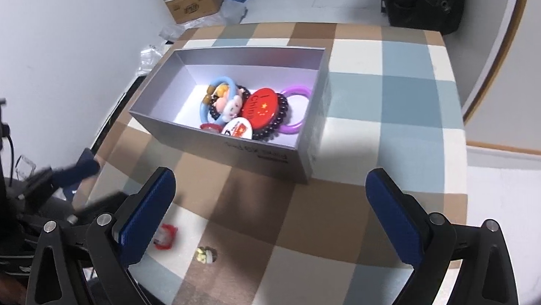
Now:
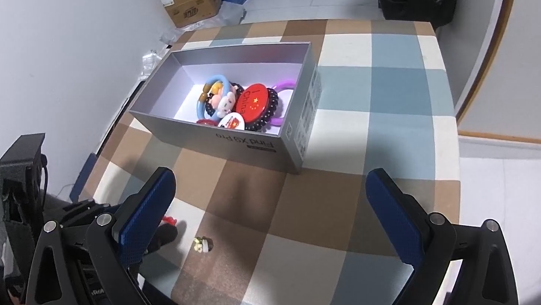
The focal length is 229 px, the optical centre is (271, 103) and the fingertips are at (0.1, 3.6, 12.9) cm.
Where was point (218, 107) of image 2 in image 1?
[223, 111]
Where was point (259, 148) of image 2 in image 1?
[270, 158]
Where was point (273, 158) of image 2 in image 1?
[283, 168]
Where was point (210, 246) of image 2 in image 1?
[214, 257]
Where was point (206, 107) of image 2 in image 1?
[210, 109]
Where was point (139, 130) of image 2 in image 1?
[137, 130]
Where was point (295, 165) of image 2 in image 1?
[305, 176]
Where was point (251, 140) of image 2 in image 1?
[263, 151]
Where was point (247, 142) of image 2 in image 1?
[259, 153]
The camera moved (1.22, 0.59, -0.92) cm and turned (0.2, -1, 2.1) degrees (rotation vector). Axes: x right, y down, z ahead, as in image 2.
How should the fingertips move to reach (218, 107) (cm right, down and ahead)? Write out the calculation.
Same point in image 1: (223, 111)
Lens distortion: small
Without the rotation = (223, 111) rotated by (-0.2, 1, -2.1) degrees = (227, 113)
Parallax in x = 227 - 218 = 9 px, too small to triangulate
Depth by eye ≈ 22.9 cm
Right of the camera ≈ -5.5 cm
Down from the camera ≈ 0.5 cm
From the fingertips = (right, down, depth) - fingertips = (-5.5, 0.5, 22.9) - (0.1, 3.6, 12.9) = (-5.6, -3.1, 10.0) cm
If I closed now, would that point be between the fingertips? no
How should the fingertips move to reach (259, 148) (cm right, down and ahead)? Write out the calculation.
Same point in image 1: (270, 158)
Lens distortion: small
Without the rotation = (270, 158) rotated by (-0.2, 1, -2.1) degrees = (276, 159)
Parallax in x = 276 - 259 = 17 px
Pixels from centre = 276 - 271 = 5 px
Depth = (focal length × move right - pixels from centre × move ahead) / parallax = (229 × 1.22 - 5 × (-0.92)) / 17 = (279.38 - (-4.6)) / 17 = 283.98 / 17 = 16.7 cm
Right of the camera = (x - centre x) × depth / focal length = (259 - 271) × 16.7 / 229 = -0.9 cm
Down from the camera = (y - centre y) × depth / focal length = (148 - 103) × 16.7 / 229 = 3.3 cm
From the fingertips = (right, down, depth) - fingertips = (-0.9, 3.3, 16.7) - (0.1, 3.6, 12.9) = (-1.0, -0.3, 3.8) cm
If I closed now, would that point be between the fingertips? no
